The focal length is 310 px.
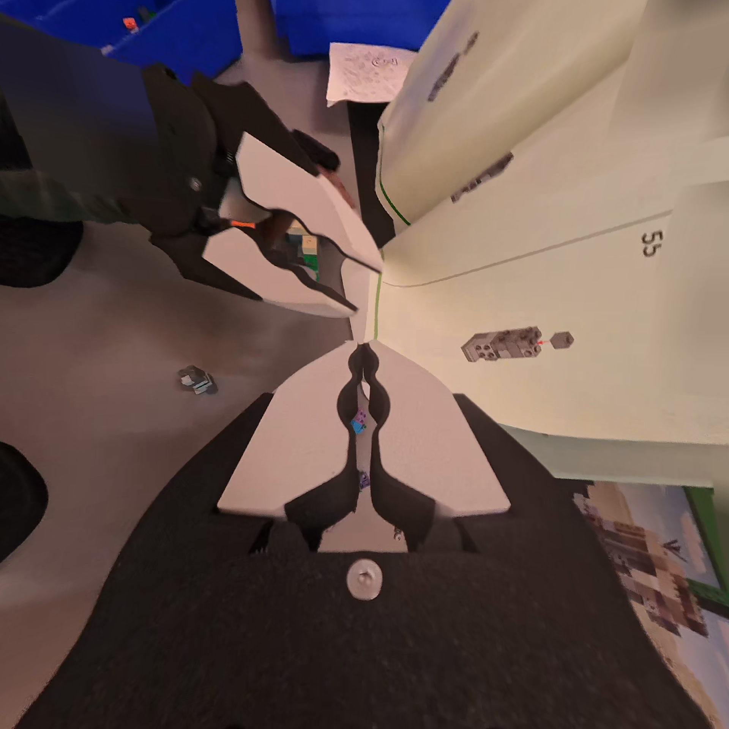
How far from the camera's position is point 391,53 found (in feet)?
1.630

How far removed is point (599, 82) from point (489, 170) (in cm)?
6.0

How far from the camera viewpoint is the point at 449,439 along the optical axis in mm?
80

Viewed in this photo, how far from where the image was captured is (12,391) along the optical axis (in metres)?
0.364

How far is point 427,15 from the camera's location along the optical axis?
501 mm

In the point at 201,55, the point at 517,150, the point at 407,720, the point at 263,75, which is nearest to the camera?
the point at 407,720

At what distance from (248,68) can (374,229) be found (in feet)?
1.201

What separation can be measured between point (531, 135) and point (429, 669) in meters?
0.239

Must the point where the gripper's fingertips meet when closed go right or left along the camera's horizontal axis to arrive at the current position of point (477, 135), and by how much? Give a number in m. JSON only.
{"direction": "right", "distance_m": 0.072}

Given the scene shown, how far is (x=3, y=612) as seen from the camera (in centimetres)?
31.3

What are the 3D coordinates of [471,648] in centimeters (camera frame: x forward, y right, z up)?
(4.2, 1.5, -3.9)

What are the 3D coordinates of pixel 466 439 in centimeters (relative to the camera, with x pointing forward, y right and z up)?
(8.0, 2.6, -1.9)

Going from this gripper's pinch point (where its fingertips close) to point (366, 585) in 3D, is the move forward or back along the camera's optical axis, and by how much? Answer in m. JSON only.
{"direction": "back", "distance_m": 0.091}

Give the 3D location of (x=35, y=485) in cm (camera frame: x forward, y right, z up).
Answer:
(33.5, -36.1, -13.2)

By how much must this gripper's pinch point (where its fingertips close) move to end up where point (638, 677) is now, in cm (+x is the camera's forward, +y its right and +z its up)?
(-10.1, 3.8, -5.3)

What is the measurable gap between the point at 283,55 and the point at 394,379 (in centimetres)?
70.7

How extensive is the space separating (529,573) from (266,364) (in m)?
0.383

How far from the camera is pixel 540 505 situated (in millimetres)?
64

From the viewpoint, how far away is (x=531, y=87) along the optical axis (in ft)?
0.552

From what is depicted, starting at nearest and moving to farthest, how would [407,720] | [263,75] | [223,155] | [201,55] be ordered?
[407,720] → [223,155] → [201,55] → [263,75]

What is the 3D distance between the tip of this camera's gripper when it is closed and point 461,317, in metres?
0.100

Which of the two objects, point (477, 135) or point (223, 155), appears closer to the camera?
point (223, 155)

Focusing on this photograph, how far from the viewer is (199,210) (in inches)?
6.52

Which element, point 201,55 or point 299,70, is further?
point 299,70

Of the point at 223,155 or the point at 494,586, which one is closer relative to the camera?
the point at 494,586

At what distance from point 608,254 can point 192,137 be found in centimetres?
20.8

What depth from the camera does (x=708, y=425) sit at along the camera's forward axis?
0.404 feet
